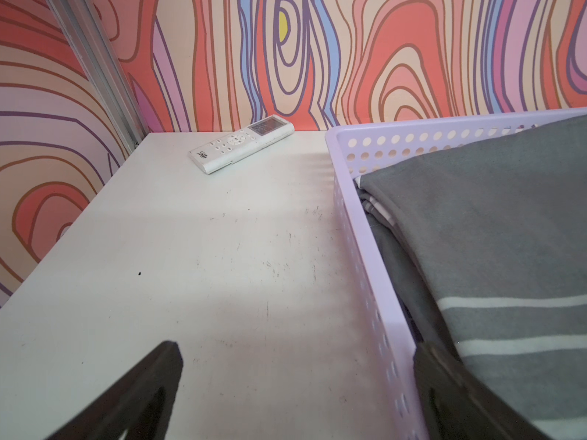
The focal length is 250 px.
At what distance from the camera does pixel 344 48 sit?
0.363 metres

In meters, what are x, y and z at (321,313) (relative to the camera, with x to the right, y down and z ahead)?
(0.023, 0.071, 0.201)

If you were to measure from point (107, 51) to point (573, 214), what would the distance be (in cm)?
56.6

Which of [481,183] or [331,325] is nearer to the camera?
[331,325]

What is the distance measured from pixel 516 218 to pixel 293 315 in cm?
18.6

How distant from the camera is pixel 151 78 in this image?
0.399 meters

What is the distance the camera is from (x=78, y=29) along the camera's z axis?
331mm

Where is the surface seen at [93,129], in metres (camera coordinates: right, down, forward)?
(-0.301, -0.127, 0.373)

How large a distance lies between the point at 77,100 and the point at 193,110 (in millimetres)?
155

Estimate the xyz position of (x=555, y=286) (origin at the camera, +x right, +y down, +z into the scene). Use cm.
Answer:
(15.4, 3.6, 14.3)

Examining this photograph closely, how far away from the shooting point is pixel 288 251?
0.244 metres

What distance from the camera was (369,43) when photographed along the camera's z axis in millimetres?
358

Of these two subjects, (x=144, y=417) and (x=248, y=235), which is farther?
(x=248, y=235)

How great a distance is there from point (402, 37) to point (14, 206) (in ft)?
1.713

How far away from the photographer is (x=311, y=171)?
0.332m

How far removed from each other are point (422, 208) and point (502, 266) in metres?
0.063

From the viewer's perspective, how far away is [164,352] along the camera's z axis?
0.090 m

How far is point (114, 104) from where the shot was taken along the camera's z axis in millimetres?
398

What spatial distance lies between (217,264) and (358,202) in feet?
0.477

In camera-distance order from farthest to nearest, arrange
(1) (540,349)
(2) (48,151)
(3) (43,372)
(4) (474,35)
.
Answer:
(4) (474,35) → (2) (48,151) → (3) (43,372) → (1) (540,349)

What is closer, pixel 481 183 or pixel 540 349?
pixel 540 349

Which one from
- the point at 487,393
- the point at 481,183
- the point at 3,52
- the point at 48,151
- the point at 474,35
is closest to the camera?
the point at 487,393

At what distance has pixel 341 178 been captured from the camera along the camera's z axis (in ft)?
0.614
